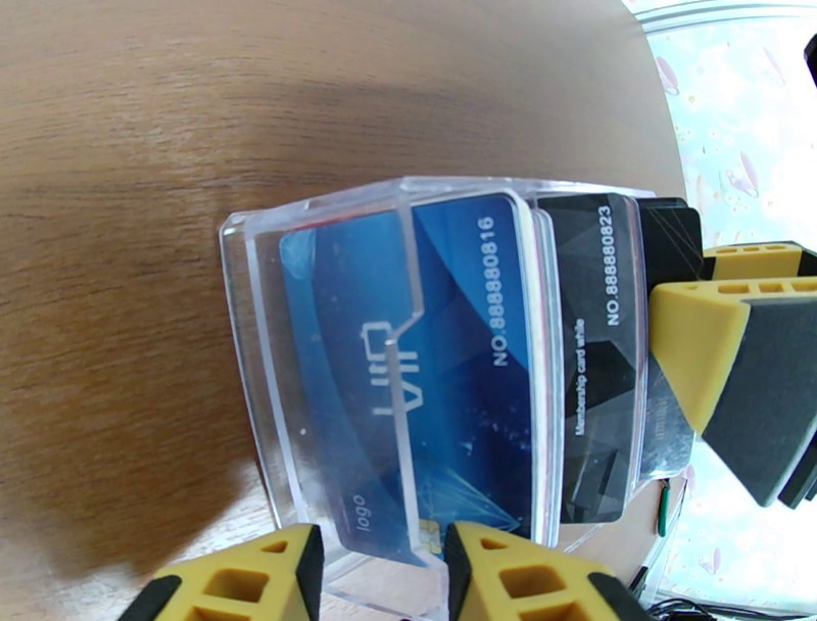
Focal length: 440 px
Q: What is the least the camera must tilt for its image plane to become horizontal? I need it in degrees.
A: 41 degrees
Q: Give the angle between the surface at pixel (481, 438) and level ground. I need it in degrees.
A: 63 degrees
